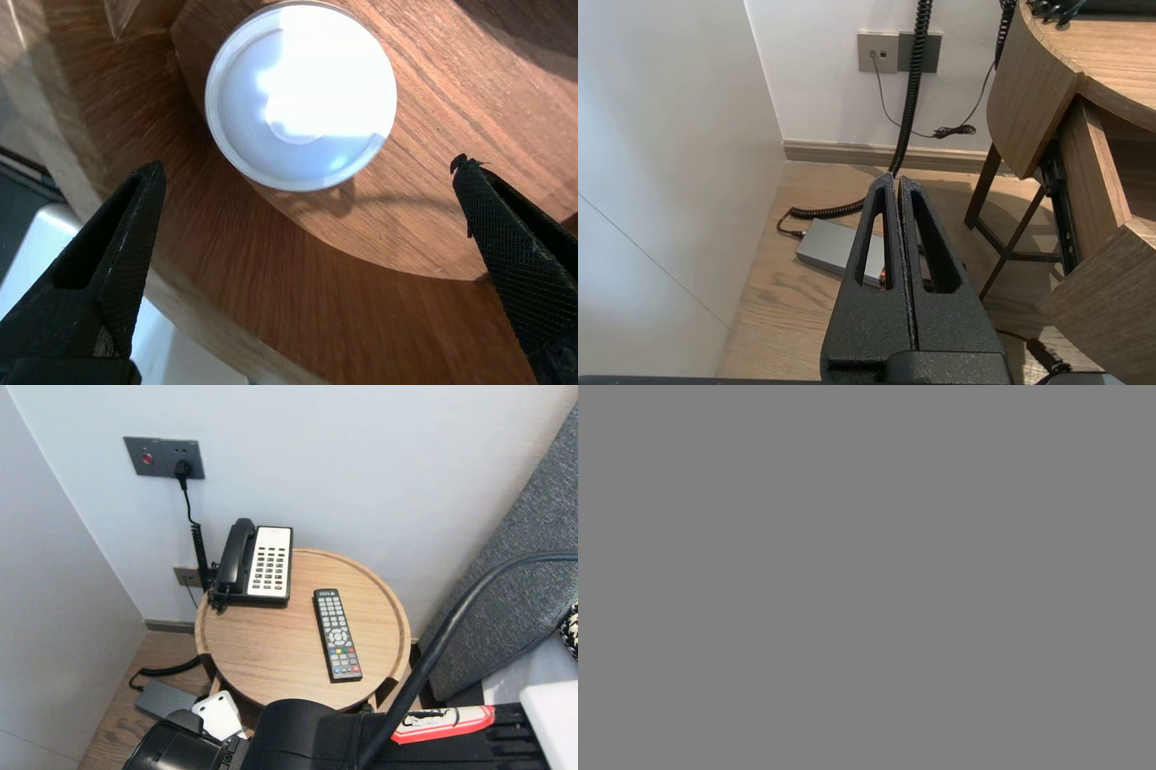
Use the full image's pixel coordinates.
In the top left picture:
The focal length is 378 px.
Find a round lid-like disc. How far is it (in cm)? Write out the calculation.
Location: (300, 96)
Opposite edges: (229, 34), (370, 160)
Size in the image = √((370 - 229)² + (160 - 34)²) = 189 px
True size ≈ 7.7 cm
Depth = focal length · true size / size in the image = 378 · 7.7 / 189 = 15.4 cm
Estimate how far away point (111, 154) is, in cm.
12.7
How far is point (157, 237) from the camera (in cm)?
13.5
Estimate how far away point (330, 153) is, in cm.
15.7
